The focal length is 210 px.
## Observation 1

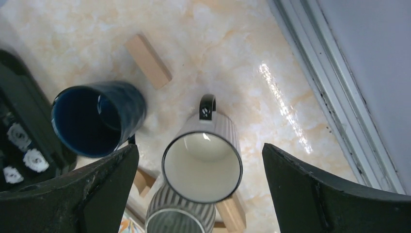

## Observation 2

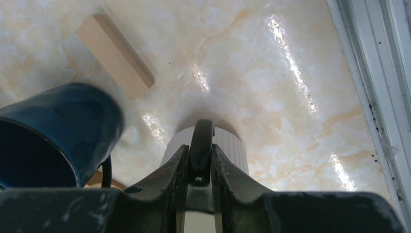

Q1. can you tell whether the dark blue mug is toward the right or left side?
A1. left

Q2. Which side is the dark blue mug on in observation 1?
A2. left

